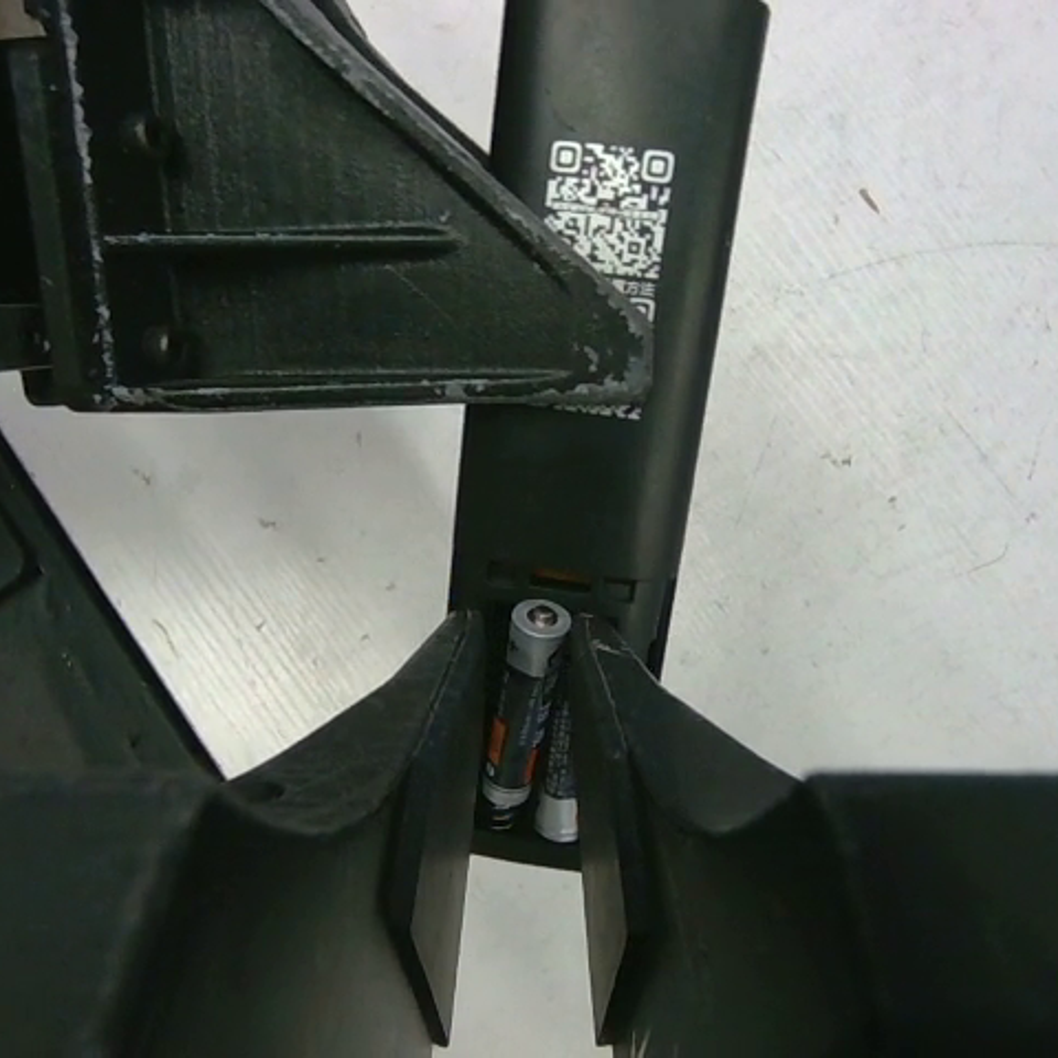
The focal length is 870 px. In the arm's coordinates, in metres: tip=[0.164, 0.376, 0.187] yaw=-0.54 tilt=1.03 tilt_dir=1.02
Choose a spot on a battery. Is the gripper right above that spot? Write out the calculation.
Battery: at (541, 622)
Spot straight below the gripper: (523, 635)
Error right in the picture ≈ 0.003 m
Error up in the picture ≈ 0.003 m
Picture right, in the arm's axes = (cos(yaw), sin(yaw)) = (cos(-0.54), sin(-0.54)) = (0.858, -0.514)
Picture up, in the arm's axes = (-sin(yaw), cos(yaw)) = (0.514, 0.858)
Move = error right × picture right + error up × picture up = 0.003 × (0.858, -0.514) + 0.003 × (0.514, 0.858) = (0.004, 0.001) m
Goal = tip + move = (0.164, 0.376) + (0.004, 0.001) = (0.168, 0.377) m
Distance to move = √(0.004² + 0.001²) = 0.004 m
Lined up (within 0.02 m)? 0.004 < 0.02, so yes
